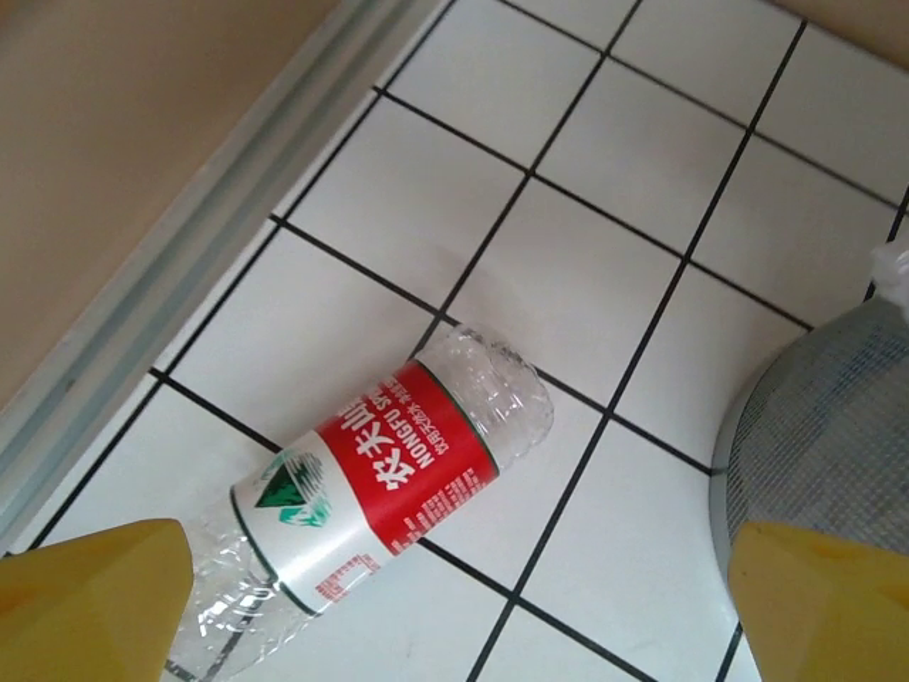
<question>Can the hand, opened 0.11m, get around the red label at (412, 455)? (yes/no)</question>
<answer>Yes.</answer>
